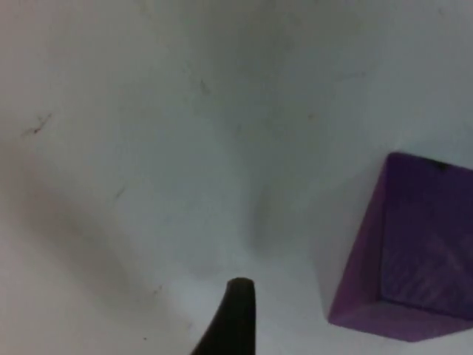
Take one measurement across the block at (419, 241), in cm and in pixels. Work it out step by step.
Actual span ≈ 5.5 cm
Edges: (396, 339), (439, 162)
Span in the image = √((439 − 396)² + (339 − 162)²) = 182 px
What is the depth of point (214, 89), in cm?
12.8
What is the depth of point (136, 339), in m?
0.155
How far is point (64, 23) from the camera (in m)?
0.125
